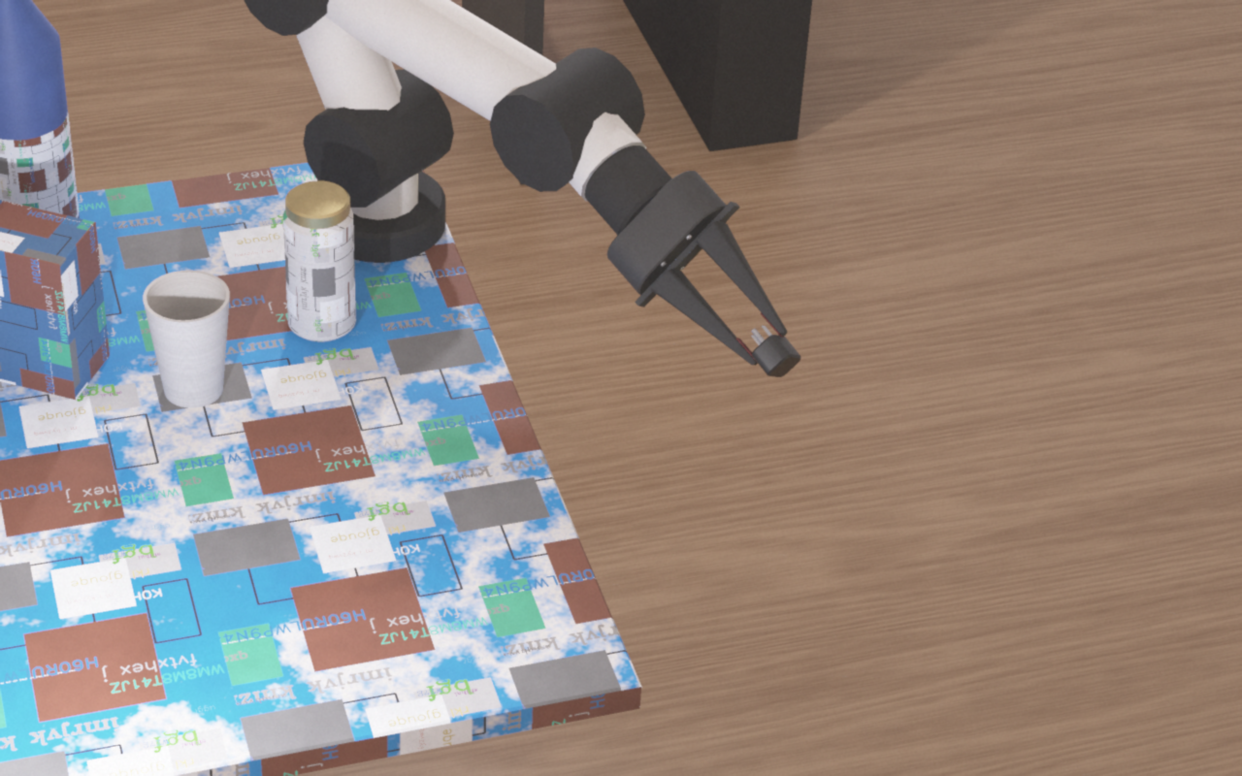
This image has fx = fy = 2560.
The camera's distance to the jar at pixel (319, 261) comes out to 2.32 m.
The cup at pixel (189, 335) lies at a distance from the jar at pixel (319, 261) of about 0.15 m.
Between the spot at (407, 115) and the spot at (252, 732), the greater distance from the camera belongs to the spot at (407, 115).
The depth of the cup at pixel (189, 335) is 2.24 m.
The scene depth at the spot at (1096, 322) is 4.02 m.
